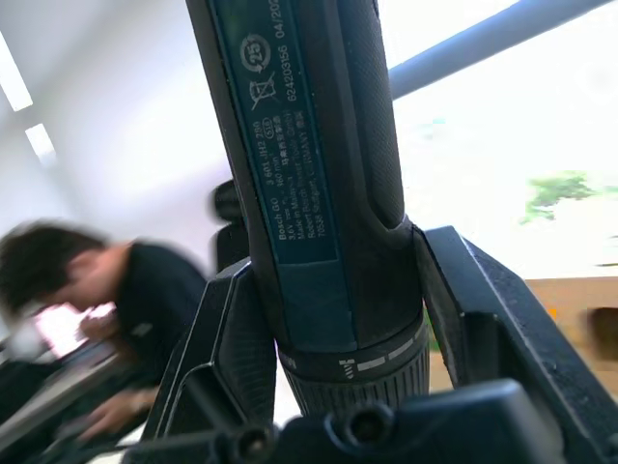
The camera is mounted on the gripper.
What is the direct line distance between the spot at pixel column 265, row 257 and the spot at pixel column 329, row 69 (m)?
Looks like 0.04 m.
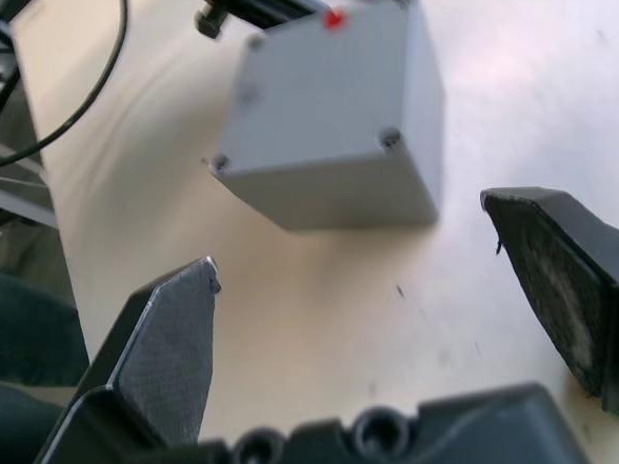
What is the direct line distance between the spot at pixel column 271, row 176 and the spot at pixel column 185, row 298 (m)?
Looks like 0.07 m.
